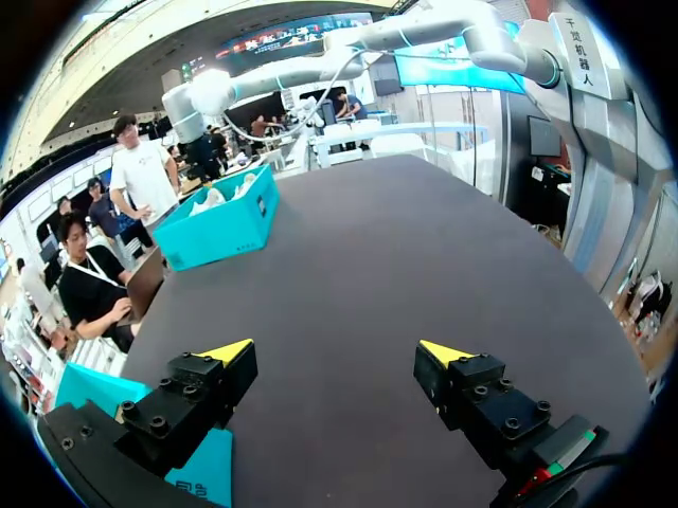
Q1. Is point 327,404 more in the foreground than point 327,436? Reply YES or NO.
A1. NO

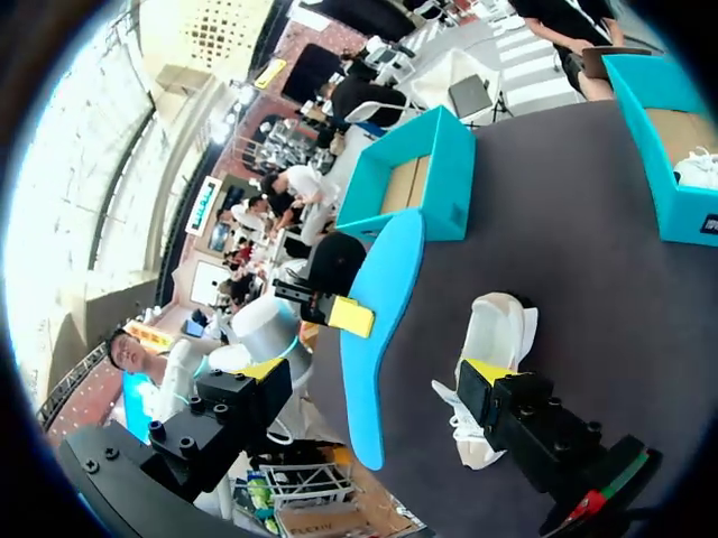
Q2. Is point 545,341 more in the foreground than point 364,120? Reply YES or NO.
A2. YES

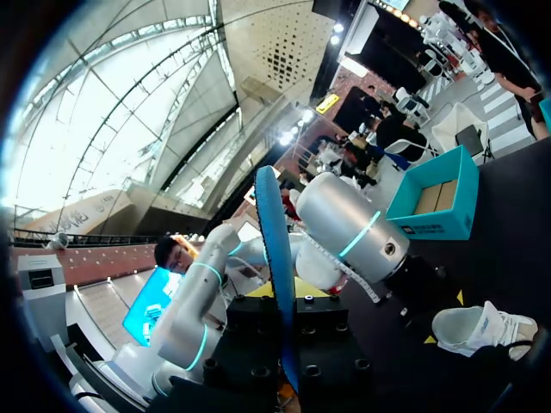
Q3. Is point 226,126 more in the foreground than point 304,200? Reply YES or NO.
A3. NO

